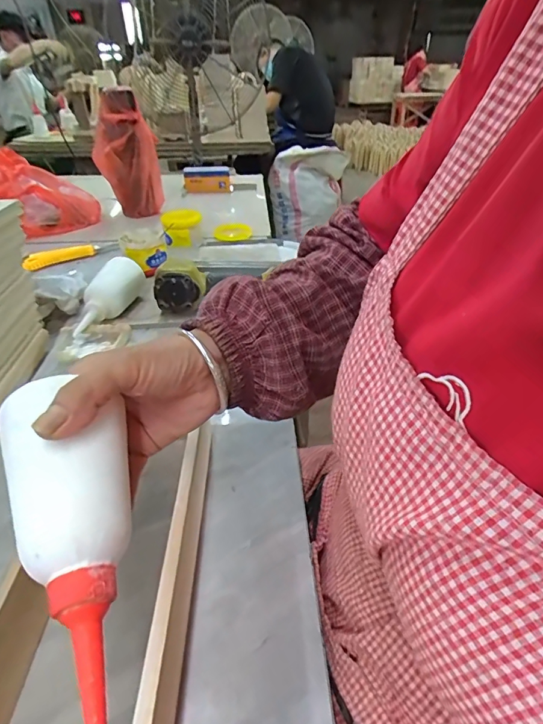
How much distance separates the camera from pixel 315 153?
2212 mm

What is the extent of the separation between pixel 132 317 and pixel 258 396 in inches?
15.22

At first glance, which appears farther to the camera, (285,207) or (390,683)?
(285,207)

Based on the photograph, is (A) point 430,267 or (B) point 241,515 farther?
(B) point 241,515

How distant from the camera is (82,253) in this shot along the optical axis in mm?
831

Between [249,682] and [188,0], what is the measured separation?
1921mm

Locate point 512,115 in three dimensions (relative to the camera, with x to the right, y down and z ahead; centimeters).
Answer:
(9.9, -10.1, 17.9)

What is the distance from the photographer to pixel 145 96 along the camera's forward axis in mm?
2191

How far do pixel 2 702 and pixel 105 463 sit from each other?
0.147 meters

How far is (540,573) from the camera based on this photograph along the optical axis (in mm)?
120

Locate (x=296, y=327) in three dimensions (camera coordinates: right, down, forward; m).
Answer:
(0.017, -0.024, 0.296)

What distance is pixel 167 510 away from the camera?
0.361m

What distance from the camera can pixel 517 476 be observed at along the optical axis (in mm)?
125

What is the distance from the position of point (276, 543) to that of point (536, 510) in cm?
24.0

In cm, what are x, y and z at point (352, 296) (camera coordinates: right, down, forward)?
(6.2, -5.0, 33.5)

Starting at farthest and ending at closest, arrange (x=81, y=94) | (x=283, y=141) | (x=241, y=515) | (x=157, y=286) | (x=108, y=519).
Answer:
(x=283, y=141) → (x=81, y=94) → (x=157, y=286) → (x=241, y=515) → (x=108, y=519)

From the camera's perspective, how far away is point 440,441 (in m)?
0.151

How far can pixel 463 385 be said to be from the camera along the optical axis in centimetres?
14.8

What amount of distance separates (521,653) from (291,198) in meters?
2.298

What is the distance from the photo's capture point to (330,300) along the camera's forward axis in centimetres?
32.8

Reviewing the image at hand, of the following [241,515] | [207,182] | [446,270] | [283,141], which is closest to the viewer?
[446,270]

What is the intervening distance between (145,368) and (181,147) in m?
2.187

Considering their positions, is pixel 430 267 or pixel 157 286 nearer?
pixel 430 267
